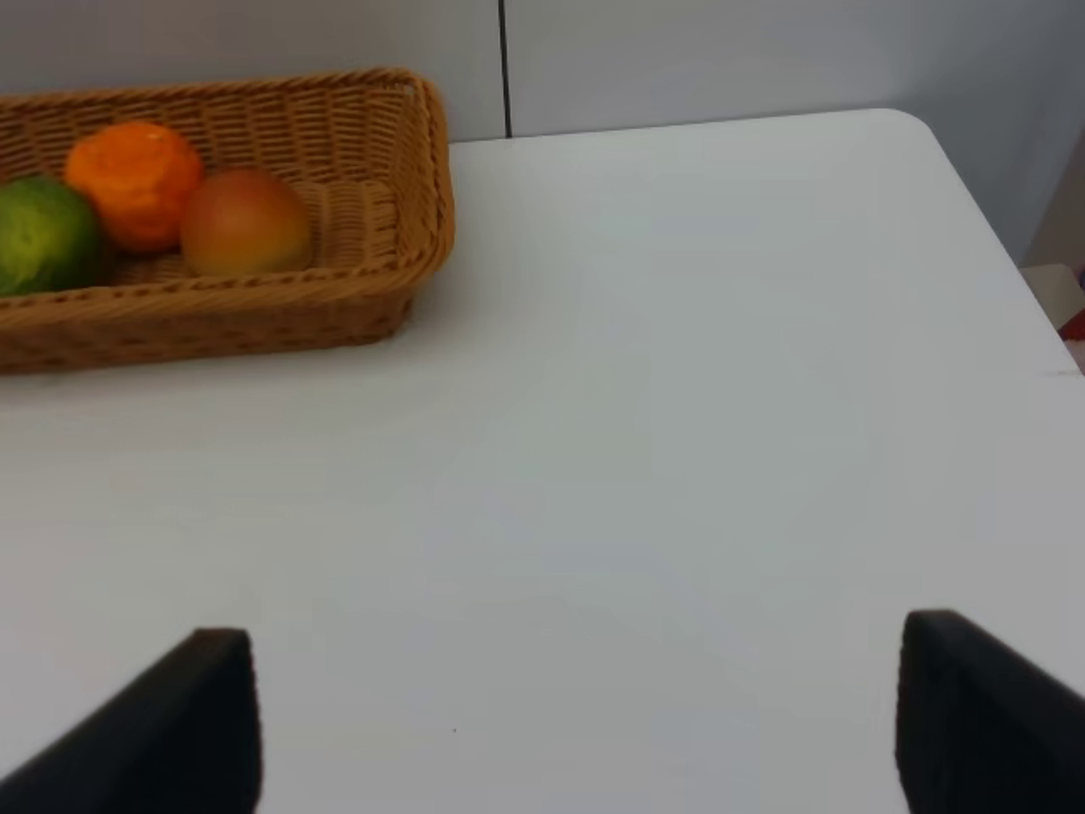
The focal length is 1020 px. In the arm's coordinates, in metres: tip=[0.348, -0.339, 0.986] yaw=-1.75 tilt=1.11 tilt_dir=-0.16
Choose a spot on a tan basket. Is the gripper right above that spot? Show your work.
Tan basket: pixel (256, 306)
Spot straight below the gripper: below the picture
Gap right in the picture ≈ -0.149 m
Gap up in the picture ≈ 0.302 m
Picture right, in the arm's axes = (cos(yaw), sin(yaw)) = (cos(-1.75), sin(-1.75)) = (-0.178, -0.984)
Picture up, in the arm's axes = (-sin(yaw), cos(yaw)) = (0.984, -0.178)
Move = gap right × picture right + gap up × picture up = -0.149 × (-0.178, -0.984) + 0.302 × (0.984, -0.178) = (0.324, 0.093) m
Target = tip + move = (0.348, -0.339) + (0.324, 0.093) = (0.672, -0.246) m
Length of the move = √(0.324² + 0.093²) = 0.337 m
Lined up (within 0.02 m)? 0.337 ≥ 0.02, so no
